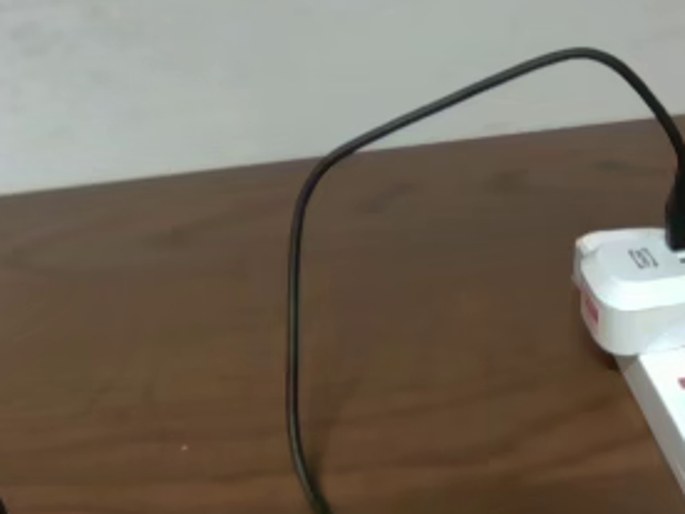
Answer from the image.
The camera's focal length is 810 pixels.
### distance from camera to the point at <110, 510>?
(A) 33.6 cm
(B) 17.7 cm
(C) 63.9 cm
(A)

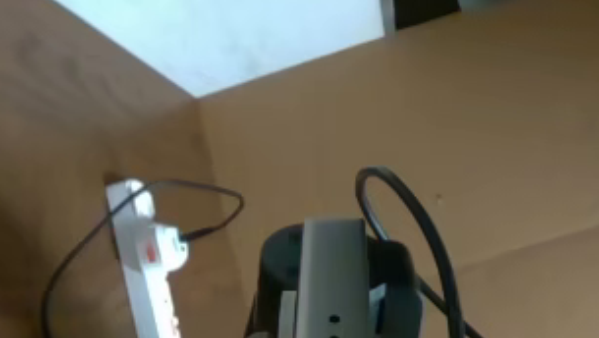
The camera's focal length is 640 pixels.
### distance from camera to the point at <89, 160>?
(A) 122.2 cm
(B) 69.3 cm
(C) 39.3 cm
(B)

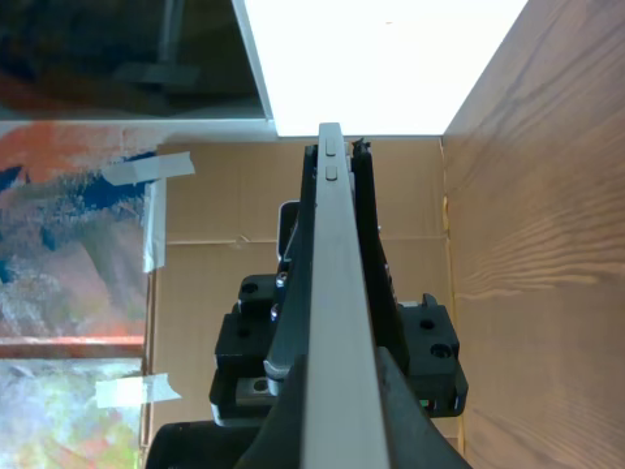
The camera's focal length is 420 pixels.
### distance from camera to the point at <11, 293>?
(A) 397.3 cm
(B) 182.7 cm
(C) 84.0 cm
(C)

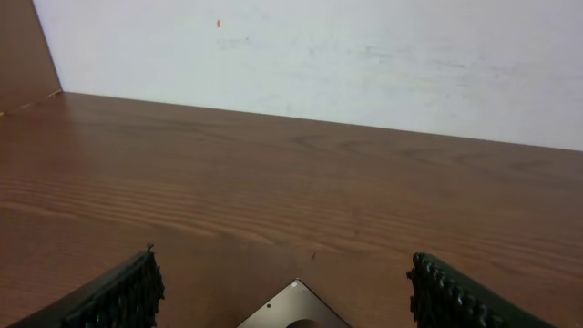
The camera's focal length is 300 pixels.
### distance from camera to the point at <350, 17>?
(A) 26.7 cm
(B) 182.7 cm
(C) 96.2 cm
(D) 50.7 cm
(D)

